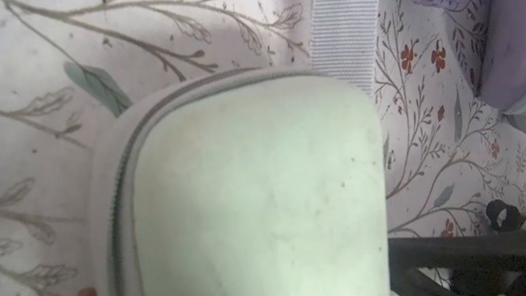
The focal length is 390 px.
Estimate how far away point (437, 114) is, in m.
0.219
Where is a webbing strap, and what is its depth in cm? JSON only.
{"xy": [344, 12], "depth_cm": 14.3}
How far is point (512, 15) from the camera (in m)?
0.211
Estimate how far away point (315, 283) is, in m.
0.097
